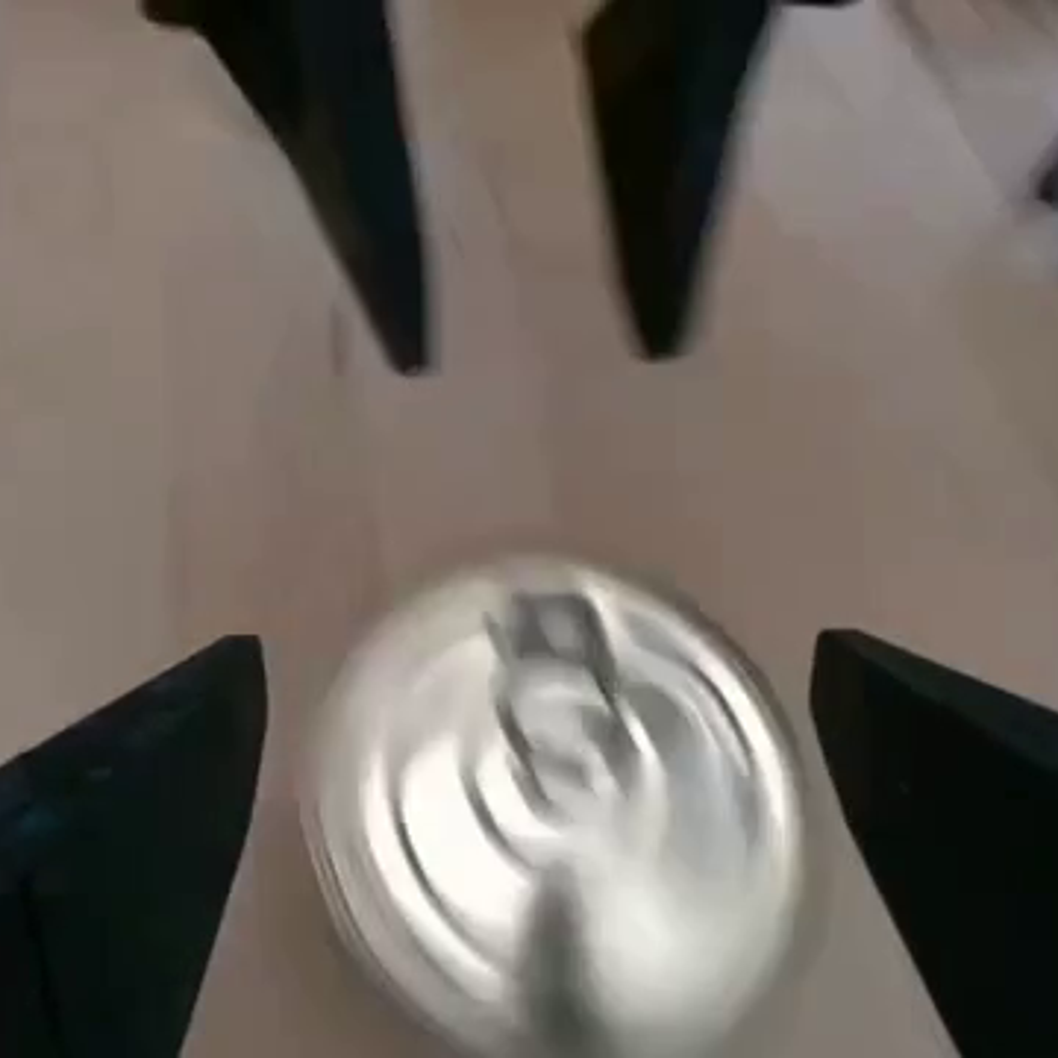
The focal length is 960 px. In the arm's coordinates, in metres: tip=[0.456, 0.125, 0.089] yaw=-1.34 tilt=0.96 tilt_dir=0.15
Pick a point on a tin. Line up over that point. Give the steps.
Tin: pixel (495, 821)
Where the gripper would land: (438, 881)
Offset right in the picture: about 0.011 m
Offset up in the picture: about 0.012 m
Picture right, in the arm's axes = (cos(yaw), sin(yaw)) = (cos(-1.34), sin(-1.34)) = (0.229, -0.973)
Picture up, in the arm's axes = (-sin(yaw), cos(yaw)) = (0.973, 0.229)
Move = offset right * picture right + offset up * picture up = 0.011 * (0.229, -0.973) + 0.012 * (0.973, 0.229) = (0.014, -0.008) m
Goal = tip + move = (0.456, 0.125) + (0.014, -0.008) = (0.470, 0.117) m
Length of the move = sqrt(0.014^2 + (-0.008)^2) = 0.016 m
Already lined up (within 0.02 m)? 0.016 < 0.02, so yes
